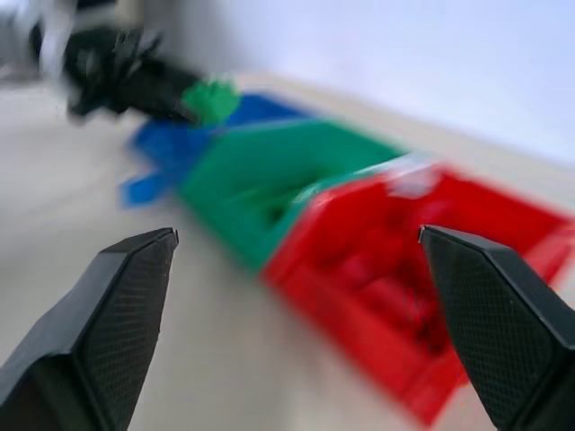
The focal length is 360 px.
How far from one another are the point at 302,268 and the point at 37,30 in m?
0.256

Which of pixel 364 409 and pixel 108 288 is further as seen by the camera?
pixel 364 409

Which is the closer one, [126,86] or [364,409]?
[364,409]

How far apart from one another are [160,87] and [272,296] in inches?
6.98

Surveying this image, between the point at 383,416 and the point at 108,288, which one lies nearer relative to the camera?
the point at 108,288

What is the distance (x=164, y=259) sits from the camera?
91mm

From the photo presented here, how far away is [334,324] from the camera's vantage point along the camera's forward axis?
0.690 ft

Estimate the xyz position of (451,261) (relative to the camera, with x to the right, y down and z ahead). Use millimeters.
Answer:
(41, 12, 86)

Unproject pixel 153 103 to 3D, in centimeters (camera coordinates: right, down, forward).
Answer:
(-9.6, -8.1, 26.2)

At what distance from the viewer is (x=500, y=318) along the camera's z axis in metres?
0.067

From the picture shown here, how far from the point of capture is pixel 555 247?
0.215m

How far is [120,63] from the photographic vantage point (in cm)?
25.3

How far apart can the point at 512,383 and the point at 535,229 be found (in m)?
0.232

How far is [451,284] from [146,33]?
286mm

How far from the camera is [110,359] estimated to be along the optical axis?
62mm

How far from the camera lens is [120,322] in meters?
0.066

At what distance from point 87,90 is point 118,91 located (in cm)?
2.0

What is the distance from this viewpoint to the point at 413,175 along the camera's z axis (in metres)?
0.287

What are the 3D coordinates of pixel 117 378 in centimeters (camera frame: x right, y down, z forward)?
(-3.0, 3.0, 6.5)

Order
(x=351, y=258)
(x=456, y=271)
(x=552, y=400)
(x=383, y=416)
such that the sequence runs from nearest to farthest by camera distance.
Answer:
(x=552, y=400), (x=456, y=271), (x=383, y=416), (x=351, y=258)

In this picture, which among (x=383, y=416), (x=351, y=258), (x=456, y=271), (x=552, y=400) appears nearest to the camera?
(x=552, y=400)

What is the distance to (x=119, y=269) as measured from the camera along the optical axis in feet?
0.226

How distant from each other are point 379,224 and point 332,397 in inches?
5.11
